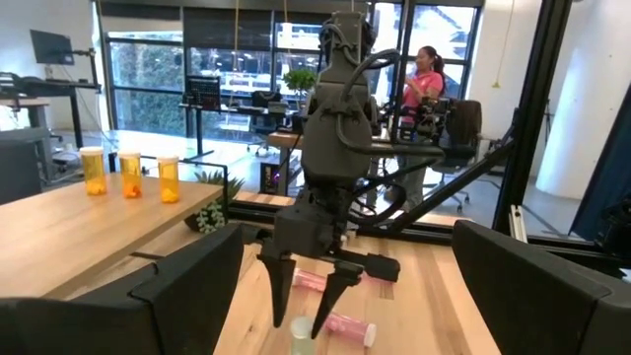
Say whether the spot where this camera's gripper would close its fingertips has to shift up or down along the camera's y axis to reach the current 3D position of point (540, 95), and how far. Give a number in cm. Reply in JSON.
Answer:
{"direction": "up", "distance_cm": 17.6}

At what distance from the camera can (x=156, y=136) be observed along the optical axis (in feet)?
15.572

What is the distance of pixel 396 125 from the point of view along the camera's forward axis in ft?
7.120

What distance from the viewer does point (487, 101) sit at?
4.077m

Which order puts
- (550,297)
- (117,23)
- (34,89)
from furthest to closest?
(117,23)
(34,89)
(550,297)

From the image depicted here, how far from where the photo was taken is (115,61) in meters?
4.575

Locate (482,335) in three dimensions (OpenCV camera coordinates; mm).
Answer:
(221, 210, 428)

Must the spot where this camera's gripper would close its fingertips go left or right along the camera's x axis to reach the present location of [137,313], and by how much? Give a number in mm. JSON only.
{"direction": "left", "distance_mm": 42}

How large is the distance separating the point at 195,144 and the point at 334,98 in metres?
4.714

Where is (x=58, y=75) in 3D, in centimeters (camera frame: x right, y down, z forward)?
(-292.1, -118.0, 354.4)

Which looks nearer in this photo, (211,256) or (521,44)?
(211,256)

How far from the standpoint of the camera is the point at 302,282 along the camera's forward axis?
50.1 cm

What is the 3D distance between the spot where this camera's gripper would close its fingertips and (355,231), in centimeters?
59.2

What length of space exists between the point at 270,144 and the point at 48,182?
101.04 inches

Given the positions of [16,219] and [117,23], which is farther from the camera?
[117,23]

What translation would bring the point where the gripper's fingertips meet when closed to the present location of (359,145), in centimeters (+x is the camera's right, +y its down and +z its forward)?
(2.3, -4.8, 15.5)

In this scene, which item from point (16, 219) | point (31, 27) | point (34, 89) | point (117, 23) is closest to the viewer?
point (16, 219)

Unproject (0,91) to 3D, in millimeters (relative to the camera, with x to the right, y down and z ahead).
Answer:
(-2941, -825, 2929)

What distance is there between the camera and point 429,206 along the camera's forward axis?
2.200 ft

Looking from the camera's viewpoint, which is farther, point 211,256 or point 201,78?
point 201,78

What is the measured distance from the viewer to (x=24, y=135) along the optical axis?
285.8cm

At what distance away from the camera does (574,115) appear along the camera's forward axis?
11.557 feet

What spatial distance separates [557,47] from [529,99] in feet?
0.307

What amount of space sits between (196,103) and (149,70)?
106.5cm

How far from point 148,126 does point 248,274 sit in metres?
4.949

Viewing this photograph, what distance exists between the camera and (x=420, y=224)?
2.384ft

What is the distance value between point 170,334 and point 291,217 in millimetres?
214
